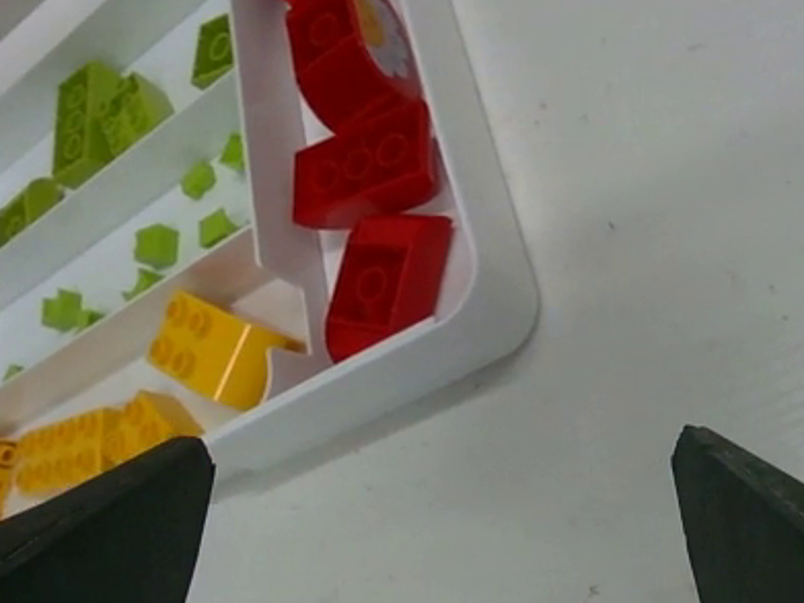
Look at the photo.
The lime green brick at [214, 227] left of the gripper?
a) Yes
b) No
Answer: a)
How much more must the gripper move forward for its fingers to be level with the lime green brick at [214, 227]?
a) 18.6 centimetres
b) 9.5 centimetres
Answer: a)
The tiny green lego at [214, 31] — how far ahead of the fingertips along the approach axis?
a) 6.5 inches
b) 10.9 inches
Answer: b)
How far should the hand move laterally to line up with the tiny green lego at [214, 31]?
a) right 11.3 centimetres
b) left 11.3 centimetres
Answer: b)
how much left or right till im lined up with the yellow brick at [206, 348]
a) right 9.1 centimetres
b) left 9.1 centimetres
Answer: b)
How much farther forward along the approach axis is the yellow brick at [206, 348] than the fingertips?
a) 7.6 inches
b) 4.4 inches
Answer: b)
